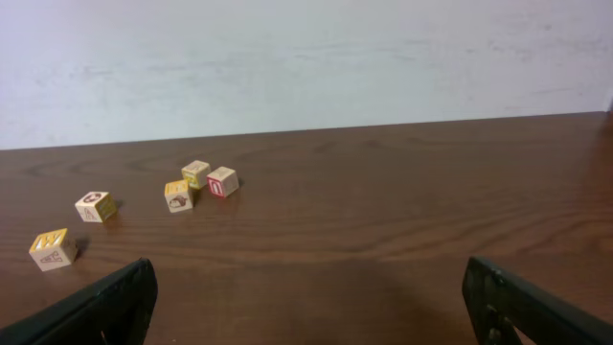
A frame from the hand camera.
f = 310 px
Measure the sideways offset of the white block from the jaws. left 10.5 in
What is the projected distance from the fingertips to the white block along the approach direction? ~10.5 in
